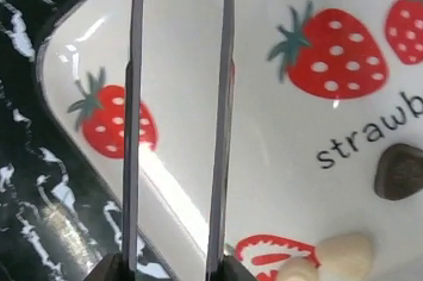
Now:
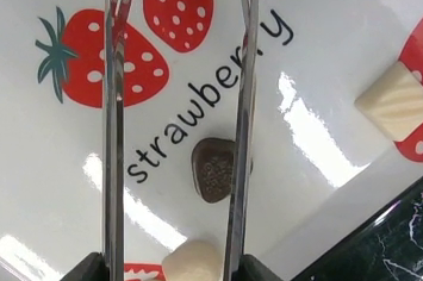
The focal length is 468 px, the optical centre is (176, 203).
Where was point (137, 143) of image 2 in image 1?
[335, 133]
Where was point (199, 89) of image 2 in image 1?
[409, 99]
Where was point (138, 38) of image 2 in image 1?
[371, 43]
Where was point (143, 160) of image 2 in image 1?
[335, 149]
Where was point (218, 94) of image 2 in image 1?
out of view
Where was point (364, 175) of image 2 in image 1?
out of view
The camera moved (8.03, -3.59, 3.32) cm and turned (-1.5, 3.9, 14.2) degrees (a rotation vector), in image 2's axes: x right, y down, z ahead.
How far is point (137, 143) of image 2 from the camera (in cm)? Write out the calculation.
In image 1: (335, 133)
Lens distortion: small
With the camera's turn undone = (335, 133) rotated by (1.5, -3.9, -14.2) degrees = (278, 89)
Shift in x = 278 − 137 = 141 px
Pixels from centre = 278 − 176 = 102 px
Depth = (focal length × move right − pixels from centre × move ahead) / shift = (468 × 8.03 − 102 × 3.32) / 141 = (3758.04 − 338.64) / 141 = 3419.4 / 141 = 24.3 cm
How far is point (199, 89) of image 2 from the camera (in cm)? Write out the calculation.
In image 1: (409, 99)
Lens distortion: small
With the camera's turn undone = (409, 99) rotated by (1.5, -3.9, -14.2) degrees = (339, 40)
Shift in x = 339 − 199 = 140 px
Pixels from centre = 339 − 176 = 163 px
Depth = (focal length × move right − pixels from centre × move ahead) / shift = (468 × 8.03 − 163 × 3.32) / 140 = (3758.04 − 541.16) / 140 = 3216.88 / 140 = 23.0 cm
